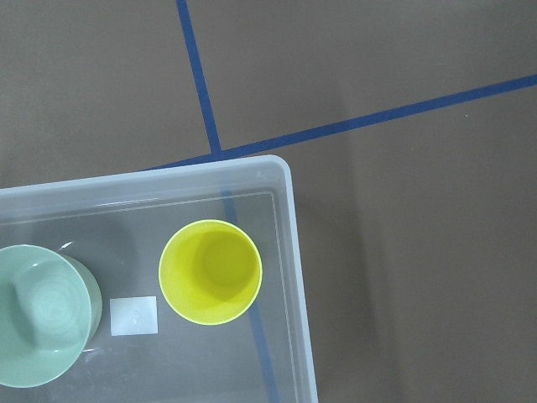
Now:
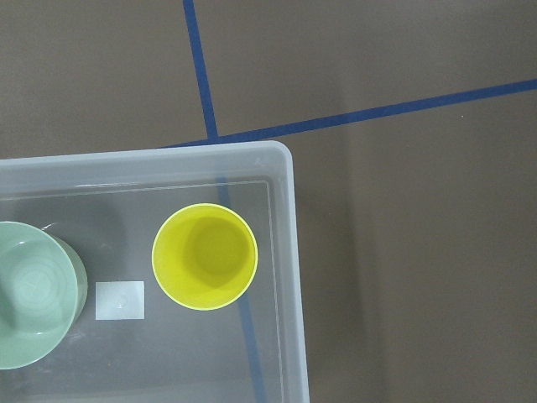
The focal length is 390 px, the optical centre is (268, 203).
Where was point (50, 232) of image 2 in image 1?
[64, 253]
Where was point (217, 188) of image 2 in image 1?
[223, 201]
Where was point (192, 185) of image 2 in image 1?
[198, 200]
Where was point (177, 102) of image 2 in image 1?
[180, 119]
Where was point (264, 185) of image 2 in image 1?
[269, 195]
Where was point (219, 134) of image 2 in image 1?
[222, 148]
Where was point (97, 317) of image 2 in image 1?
[113, 333]
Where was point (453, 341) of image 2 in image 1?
[468, 344]
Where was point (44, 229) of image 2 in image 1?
[60, 249]
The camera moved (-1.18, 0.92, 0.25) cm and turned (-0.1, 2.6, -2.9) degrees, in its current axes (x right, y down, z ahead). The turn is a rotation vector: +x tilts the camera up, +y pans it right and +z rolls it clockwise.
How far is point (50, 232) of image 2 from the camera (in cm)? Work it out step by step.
In image 1: (64, 253)
Lens distortion: small
With the camera's turn undone = (64, 253) rotated by (0.1, -2.6, 2.9) degrees = (39, 242)
Parallax in x = 39 - 50 = -11 px
Pixels from centre = 39 - 268 = -229 px
Depth = (focal length * move right - pixels from centre * move ahead) / parallax = (390 * (-1.18) - (-229) * 0.25) / (-11) = (-460.2 - (-57.25)) / (-11) = -402.95 / (-11) = 36.6 cm
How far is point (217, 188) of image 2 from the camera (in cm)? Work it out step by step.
In image 1: (223, 201)
Lens distortion: small
With the camera's turn undone = (223, 201) rotated by (0.1, -2.6, 2.9) degrees = (205, 198)
Parallax in x = 205 - 217 = -12 px
Pixels from centre = 205 - 268 = -63 px
Depth = (focal length * move right - pixels from centre * move ahead) / parallax = (390 * (-1.18) - (-63) * 0.25) / (-12) = (-460.2 - (-15.75)) / (-12) = -444.45 / (-12) = 37.0 cm
